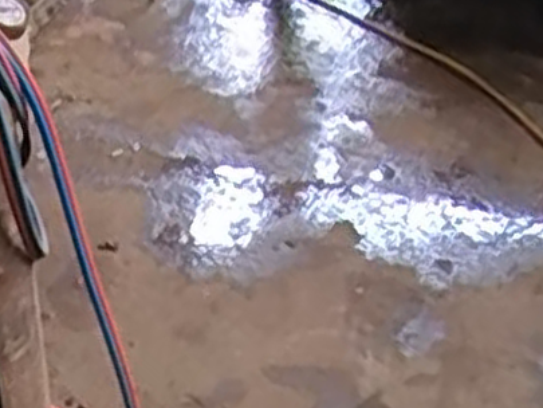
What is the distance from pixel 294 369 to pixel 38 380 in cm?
72.3

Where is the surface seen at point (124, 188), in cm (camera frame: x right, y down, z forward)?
(-39.6, -4.1, 257.6)

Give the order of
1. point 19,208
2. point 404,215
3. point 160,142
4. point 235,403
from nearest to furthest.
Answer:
1. point 19,208
2. point 235,403
3. point 404,215
4. point 160,142

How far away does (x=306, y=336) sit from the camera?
217.2cm

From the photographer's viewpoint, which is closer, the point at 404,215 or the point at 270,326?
the point at 270,326

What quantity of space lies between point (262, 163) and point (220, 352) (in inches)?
28.73

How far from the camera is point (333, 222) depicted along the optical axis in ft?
8.122

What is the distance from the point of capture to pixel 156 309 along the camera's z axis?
2216 millimetres

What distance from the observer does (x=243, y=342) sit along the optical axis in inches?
83.50

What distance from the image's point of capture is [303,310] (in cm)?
222.6

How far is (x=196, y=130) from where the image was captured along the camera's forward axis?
9.014ft

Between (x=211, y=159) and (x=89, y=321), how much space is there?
718mm

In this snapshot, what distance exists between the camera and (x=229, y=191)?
8.262 ft

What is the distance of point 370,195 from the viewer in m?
2.529

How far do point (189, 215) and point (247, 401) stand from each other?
1.989 feet

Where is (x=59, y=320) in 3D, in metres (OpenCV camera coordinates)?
(-0.463, 0.254, 2.084)

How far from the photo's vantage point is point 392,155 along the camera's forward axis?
2.725m

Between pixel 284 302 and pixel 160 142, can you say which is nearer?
pixel 284 302

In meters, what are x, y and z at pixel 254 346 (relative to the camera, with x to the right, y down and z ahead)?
(-0.039, 0.315, 2.127)

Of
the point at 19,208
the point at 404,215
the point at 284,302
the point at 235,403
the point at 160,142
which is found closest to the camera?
the point at 19,208

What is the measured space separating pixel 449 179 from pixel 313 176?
0.364 metres

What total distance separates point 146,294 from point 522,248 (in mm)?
924

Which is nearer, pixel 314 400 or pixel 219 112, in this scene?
pixel 314 400
